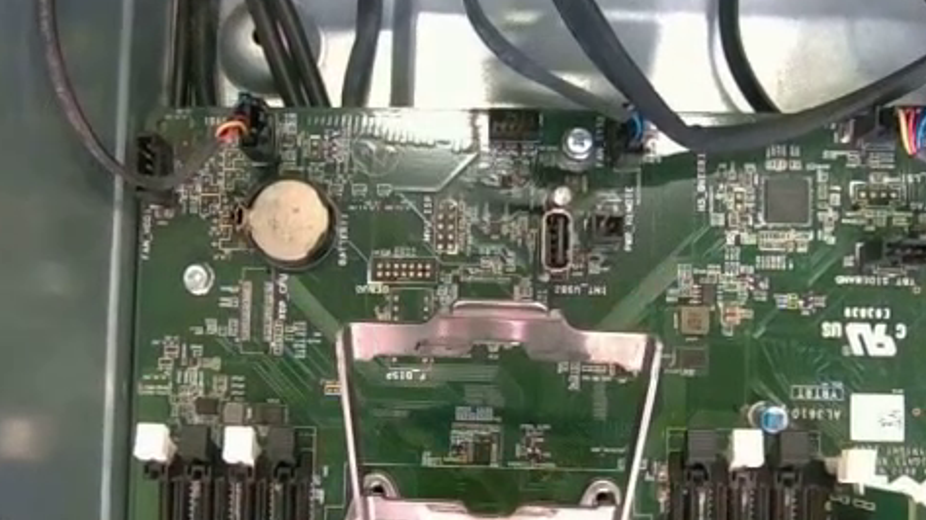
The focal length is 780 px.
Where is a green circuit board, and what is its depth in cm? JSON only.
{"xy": [778, 264], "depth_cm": 19.1}
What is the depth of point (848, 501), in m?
0.170
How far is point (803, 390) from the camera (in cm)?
18.9
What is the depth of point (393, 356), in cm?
19.0
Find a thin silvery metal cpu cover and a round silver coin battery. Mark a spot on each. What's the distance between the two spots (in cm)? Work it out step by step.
Thin silvery metal cpu cover: pixel (499, 339), depth: about 19.0 cm
Round silver coin battery: pixel (286, 221), depth: about 18.9 cm
Offset across the image: about 5.9 cm
Depth offset = 19.0 - 18.9 = 0.1 cm
Total distance = sqrt(offset across the image^2 + depth offset^2) = sqrt(5.9^2 + 0.1^2) = 5.9 cm
